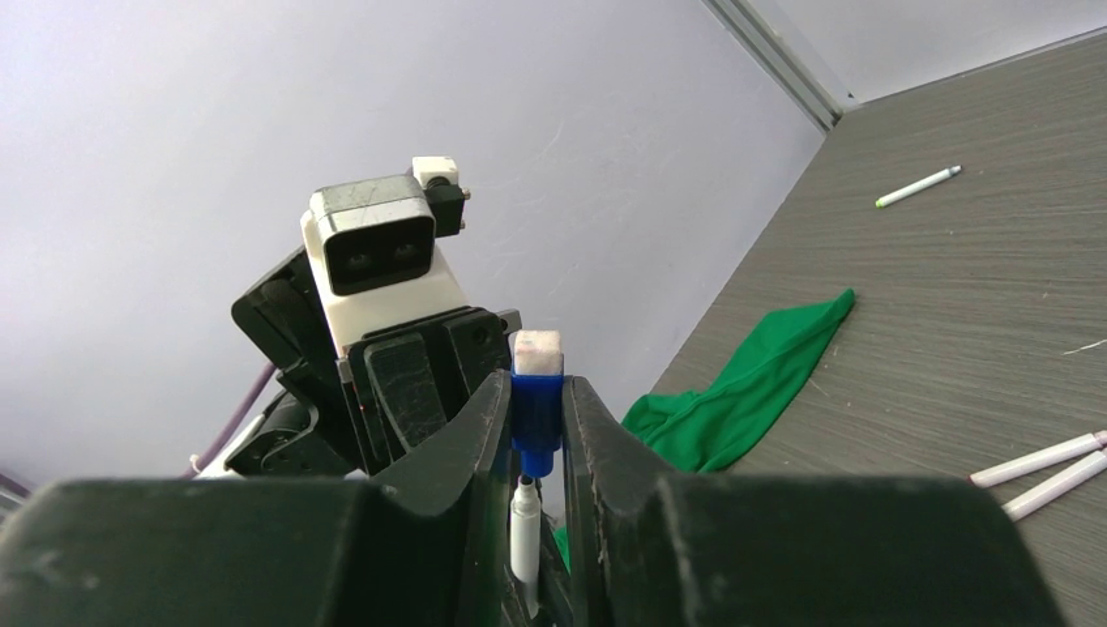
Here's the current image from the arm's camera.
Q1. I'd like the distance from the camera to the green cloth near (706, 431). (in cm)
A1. About 55.8 cm.

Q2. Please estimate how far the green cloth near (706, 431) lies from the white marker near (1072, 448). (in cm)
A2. About 27.8 cm.

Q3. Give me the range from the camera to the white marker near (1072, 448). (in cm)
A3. About 32.4 cm.

